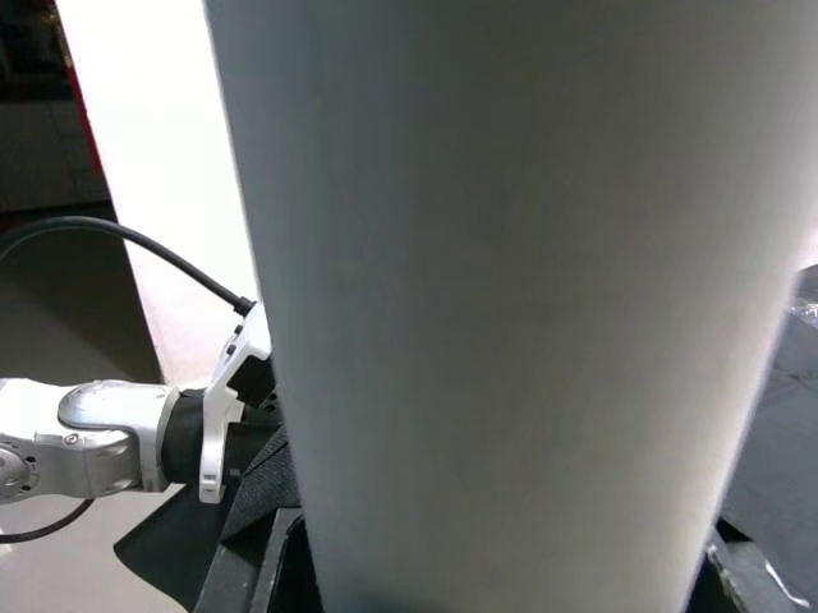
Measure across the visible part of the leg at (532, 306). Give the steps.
Real size ≈ 5.2 cm
Endpoints: (266, 306), (785, 306)
Size in pixels = 785 − 266 = 519 px
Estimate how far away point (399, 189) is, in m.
0.042
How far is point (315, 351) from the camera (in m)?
0.053
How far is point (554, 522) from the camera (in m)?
0.054
